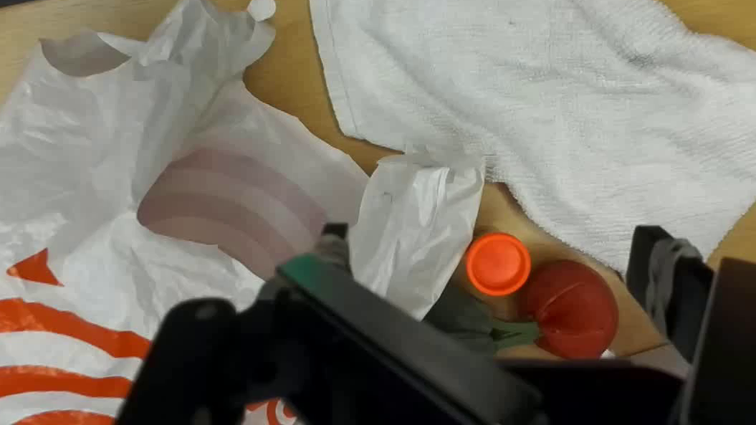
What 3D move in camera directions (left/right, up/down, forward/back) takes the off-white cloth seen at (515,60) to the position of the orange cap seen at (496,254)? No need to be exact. Left by 19 mm, down by 163 mm, back by 11 mm
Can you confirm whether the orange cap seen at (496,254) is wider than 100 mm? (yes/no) No
